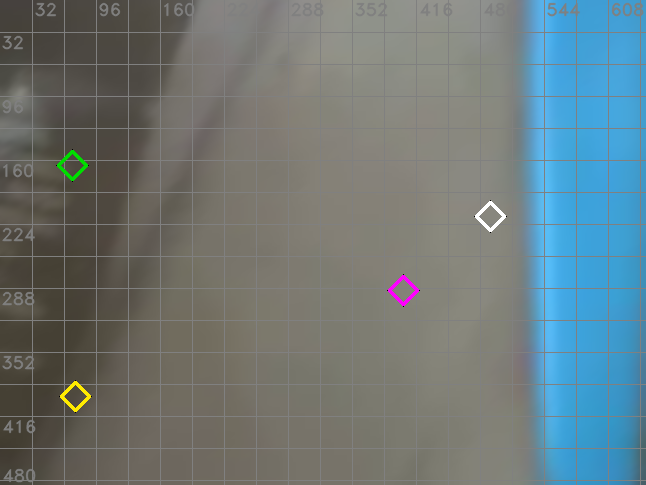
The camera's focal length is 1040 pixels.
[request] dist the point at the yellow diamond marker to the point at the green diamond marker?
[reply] approx. 25 mm
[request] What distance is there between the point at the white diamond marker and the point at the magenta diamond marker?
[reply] approx. 12 mm
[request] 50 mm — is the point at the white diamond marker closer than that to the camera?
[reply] no
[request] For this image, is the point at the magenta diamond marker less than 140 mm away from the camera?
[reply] yes
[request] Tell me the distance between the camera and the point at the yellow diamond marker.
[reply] approx. 118 mm
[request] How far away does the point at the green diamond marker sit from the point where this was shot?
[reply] approx. 116 mm
